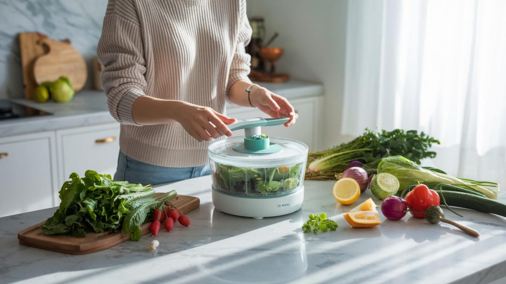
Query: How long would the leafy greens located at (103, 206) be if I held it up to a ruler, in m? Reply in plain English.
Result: Somewhere around 0.32 metres.
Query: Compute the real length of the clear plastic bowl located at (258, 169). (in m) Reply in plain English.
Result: I'd guess 0.24 metres.
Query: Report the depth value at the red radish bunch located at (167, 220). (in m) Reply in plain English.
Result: Its depth is about 2.08 metres.
